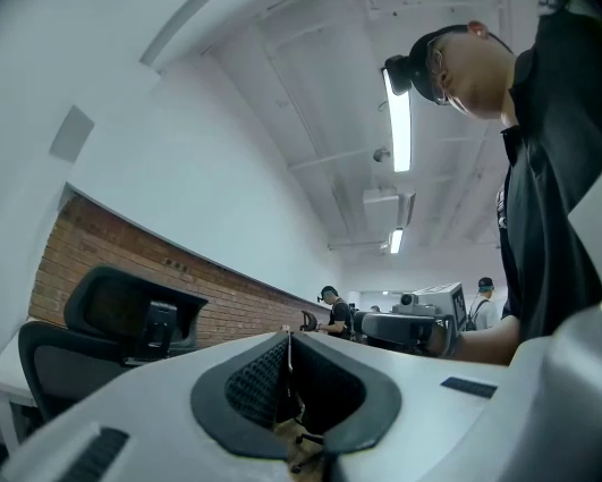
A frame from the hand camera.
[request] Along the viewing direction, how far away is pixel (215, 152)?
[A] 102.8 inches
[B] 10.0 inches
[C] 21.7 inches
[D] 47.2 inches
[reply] [D]
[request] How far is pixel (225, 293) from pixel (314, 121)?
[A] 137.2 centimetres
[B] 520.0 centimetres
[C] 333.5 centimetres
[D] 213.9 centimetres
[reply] [D]
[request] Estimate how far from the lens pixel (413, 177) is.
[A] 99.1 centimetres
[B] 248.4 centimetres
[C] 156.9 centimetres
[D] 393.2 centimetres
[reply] [B]
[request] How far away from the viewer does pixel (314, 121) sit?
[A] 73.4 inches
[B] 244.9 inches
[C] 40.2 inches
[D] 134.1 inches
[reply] [A]
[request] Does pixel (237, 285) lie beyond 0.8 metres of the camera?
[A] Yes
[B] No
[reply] [A]
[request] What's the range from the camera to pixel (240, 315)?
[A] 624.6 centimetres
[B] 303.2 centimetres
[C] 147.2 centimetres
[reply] [C]
